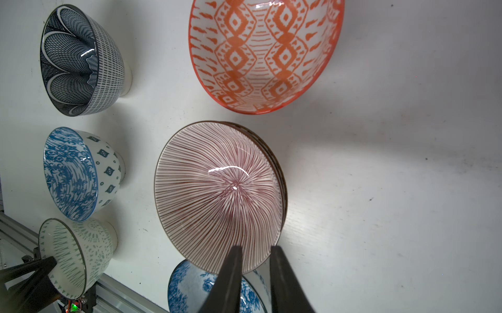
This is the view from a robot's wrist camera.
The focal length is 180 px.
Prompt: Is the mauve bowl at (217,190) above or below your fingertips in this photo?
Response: In the photo, the mauve bowl at (217,190) is above the fingertips.

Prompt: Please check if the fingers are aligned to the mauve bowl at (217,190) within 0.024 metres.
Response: Nope

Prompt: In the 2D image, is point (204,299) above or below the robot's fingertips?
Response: Point (204,299) appears below the robot's fingertips in the 2D image.

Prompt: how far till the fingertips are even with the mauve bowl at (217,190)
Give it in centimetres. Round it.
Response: Close to 9 centimetres.

